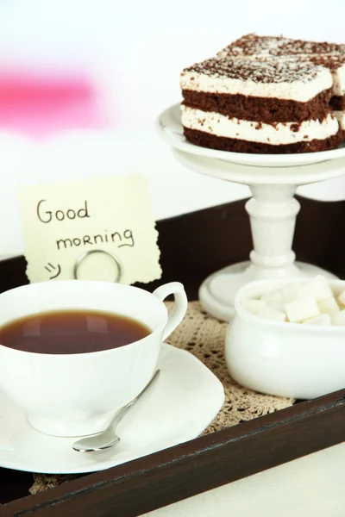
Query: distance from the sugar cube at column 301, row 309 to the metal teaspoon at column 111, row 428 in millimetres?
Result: Around 120 millimeters.
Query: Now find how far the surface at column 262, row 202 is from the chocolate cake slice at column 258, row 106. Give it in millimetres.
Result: About 68 millimeters apart.
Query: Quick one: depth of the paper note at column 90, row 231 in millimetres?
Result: 746 millimeters, roughly.
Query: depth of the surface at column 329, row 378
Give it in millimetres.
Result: Its depth is about 656 millimeters.
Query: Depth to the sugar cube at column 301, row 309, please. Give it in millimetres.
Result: 657 millimeters.
